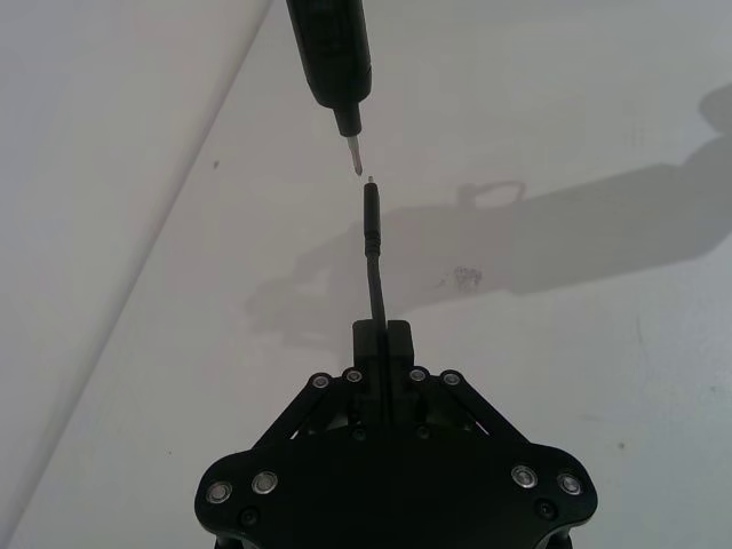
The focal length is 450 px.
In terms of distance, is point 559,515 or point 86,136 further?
point 86,136

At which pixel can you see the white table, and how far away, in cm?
(595,378), 22.9 cm

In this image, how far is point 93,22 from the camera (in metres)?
0.40

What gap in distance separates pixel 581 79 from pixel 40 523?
1.655 ft

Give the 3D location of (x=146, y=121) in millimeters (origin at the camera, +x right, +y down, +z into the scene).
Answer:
(-223, -158, 456)

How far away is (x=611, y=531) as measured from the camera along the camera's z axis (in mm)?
194

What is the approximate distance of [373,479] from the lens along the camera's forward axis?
9.9 cm

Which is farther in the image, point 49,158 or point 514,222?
point 49,158

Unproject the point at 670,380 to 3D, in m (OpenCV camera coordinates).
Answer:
(0.149, 0.051, 0.217)

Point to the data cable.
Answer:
(373,247)

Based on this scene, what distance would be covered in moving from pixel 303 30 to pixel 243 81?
398mm

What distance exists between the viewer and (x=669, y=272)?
24.4cm

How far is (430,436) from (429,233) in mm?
213

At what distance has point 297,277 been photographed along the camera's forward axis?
33.0cm

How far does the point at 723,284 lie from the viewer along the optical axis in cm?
23.2

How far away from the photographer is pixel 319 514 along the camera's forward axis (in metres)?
0.09

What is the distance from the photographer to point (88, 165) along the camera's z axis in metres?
0.40

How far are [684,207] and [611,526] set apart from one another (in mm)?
182

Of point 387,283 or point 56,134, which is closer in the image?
point 387,283
